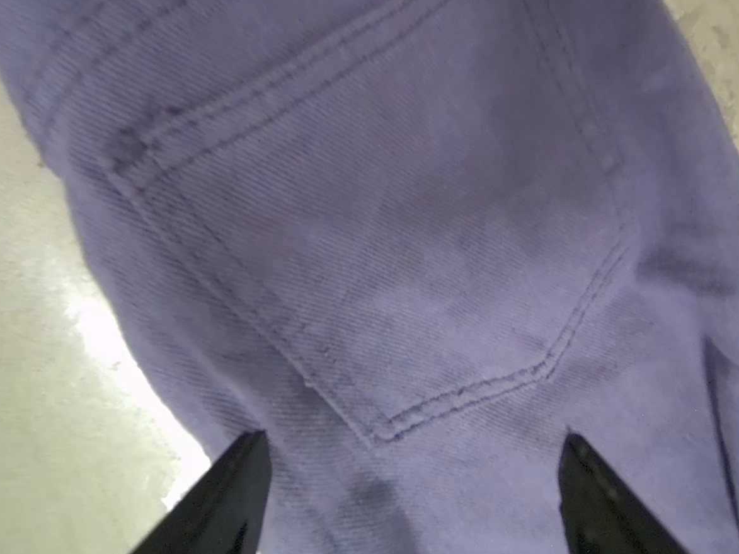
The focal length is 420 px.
camera image wise should i go up or down to be aiming at the back pocket at pixel <385, 212>
Tell me briefly. Go up to aim at the back pocket at pixel <385, 212>.
how far in front of the tool tip is the back pocket at pixel <385, 212>, along the approach
Round it. Tell me briefly. The back pocket at pixel <385, 212> is 4 centimeters ahead.
